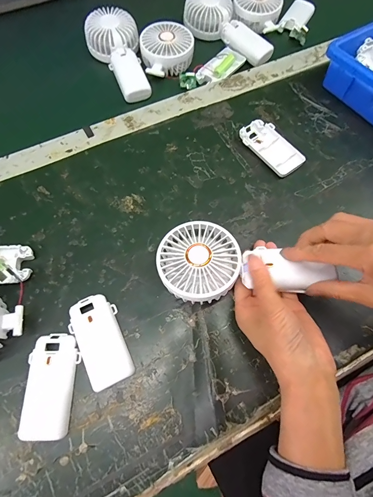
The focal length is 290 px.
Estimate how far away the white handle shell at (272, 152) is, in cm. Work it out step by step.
Endpoints: (249, 124), (295, 170)
Real span ≈ 9.1 cm
Span in pixels = √((295 - 249)² + (170 - 124)²) = 65 px
Distance = focal length × real span / span in pixels = 290 × 9.1 / 65 = 40.6 cm
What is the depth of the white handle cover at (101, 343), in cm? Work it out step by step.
Endpoints: (84, 298), (118, 382)
Real span ≈ 9.5 cm
Span in pixels = √((118 - 84)² + (382 - 298)²) = 91 px
Distance = focal length × real span / span in pixels = 290 × 9.5 / 91 = 30.3 cm
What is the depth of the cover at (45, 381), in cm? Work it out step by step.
Endpoints: (58, 333), (42, 441)
Real span ≈ 10.7 cm
Span in pixels = √((58 - 42)² + (441 - 333)²) = 109 px
Distance = focal length × real span / span in pixels = 290 × 10.7 / 109 = 28.5 cm
